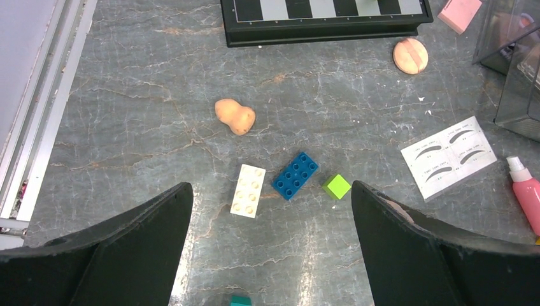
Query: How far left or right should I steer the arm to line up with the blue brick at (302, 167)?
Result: Right: 42 mm
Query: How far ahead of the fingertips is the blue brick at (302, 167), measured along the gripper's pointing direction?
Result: 144 mm
